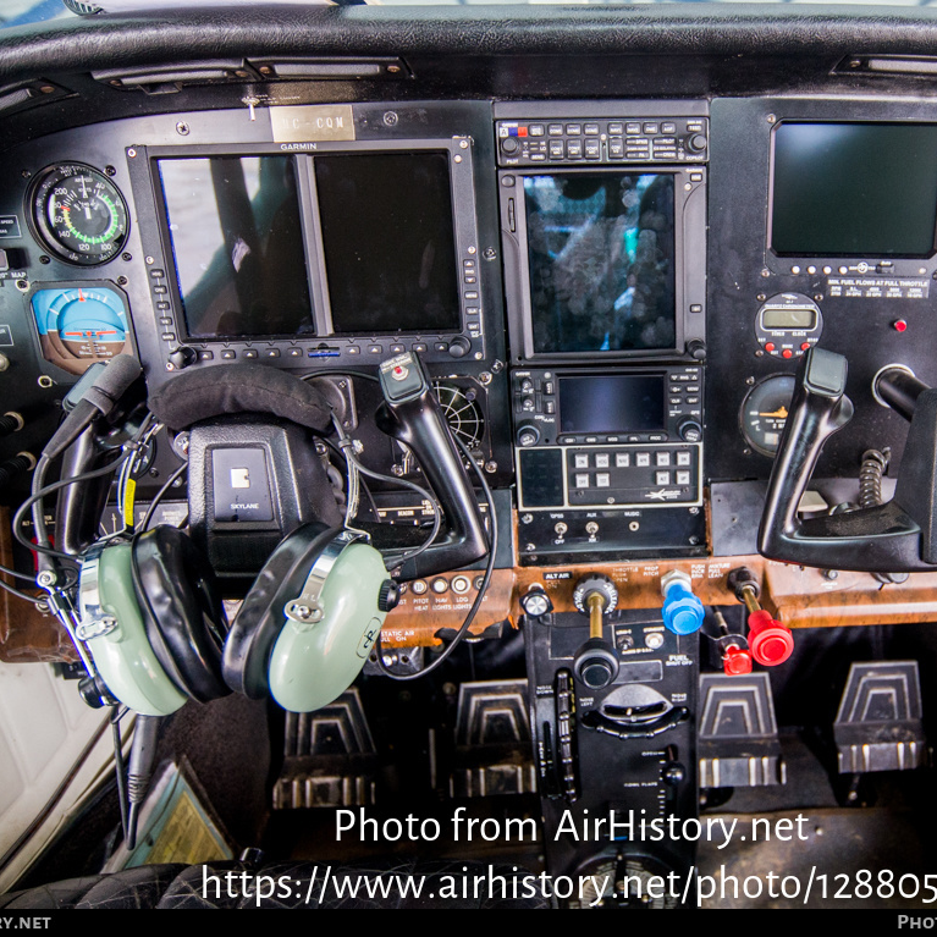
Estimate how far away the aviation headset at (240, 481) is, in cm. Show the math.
Edges: (244, 363), (244, 695)
Physical span: about 16.9 cm
Span in pixels = 695 - 363 = 332 px
Focal length: about 690 px
Depth = focal length * physical span / span in pixels = 690 * 16.9 / 332 = 35.1 cm
